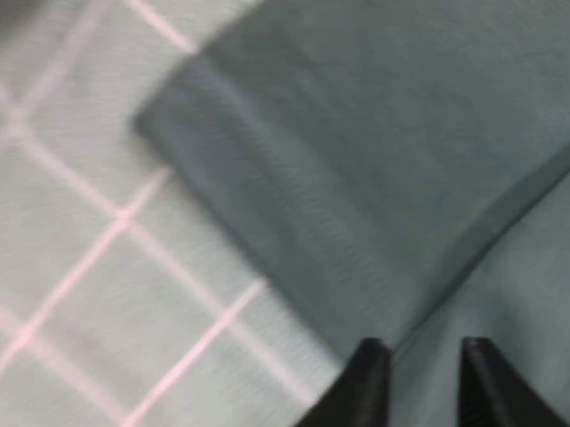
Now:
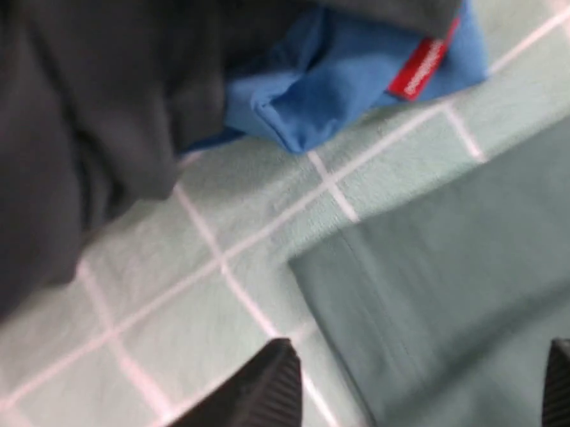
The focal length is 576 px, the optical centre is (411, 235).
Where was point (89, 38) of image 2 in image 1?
out of view
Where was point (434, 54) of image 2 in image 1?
out of view
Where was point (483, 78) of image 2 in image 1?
out of view
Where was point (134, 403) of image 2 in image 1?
out of view
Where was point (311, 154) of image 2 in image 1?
out of view
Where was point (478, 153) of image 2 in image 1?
out of view
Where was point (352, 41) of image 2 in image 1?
out of view
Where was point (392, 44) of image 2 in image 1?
out of view
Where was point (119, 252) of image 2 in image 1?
out of view
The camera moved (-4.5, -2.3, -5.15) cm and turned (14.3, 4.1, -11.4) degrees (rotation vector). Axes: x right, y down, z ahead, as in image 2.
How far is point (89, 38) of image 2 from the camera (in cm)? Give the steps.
In image 1: out of view, so can't triangulate
Depth by eye: about 13.9 cm
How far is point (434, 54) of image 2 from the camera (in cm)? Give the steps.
In image 1: out of view, so can't triangulate
Depth by eye: about 19.0 cm
